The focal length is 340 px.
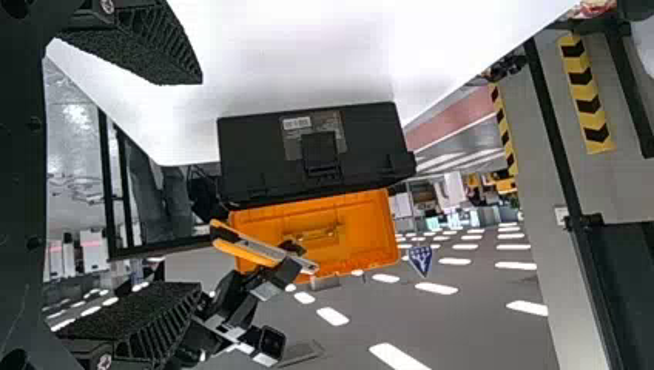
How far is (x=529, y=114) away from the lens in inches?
96.06

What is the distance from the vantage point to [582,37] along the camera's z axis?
2113 millimetres

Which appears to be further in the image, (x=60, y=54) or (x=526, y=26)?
(x=526, y=26)

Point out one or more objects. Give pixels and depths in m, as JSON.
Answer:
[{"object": "lid", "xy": [340, 232], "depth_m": 0.782}, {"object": "black toolbox", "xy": [270, 154], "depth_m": 0.570}]

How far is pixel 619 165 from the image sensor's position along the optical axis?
2039mm

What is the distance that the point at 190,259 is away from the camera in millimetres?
1657

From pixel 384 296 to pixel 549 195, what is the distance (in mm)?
4702

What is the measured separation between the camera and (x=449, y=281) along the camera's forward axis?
22.568 ft

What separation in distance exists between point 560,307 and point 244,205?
2.617 meters

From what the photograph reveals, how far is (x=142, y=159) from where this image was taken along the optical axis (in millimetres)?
2257

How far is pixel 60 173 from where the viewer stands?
3.276m

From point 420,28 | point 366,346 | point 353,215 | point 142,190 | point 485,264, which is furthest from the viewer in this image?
point 485,264

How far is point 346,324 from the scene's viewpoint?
17.446 ft

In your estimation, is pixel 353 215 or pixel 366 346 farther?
pixel 366 346

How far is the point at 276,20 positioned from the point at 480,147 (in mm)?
6062

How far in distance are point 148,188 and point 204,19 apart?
88.14 inches

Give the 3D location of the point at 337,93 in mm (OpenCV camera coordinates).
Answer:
(16, -151, 558)

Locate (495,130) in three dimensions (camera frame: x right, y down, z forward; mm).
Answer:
(2382, -755, 4703)
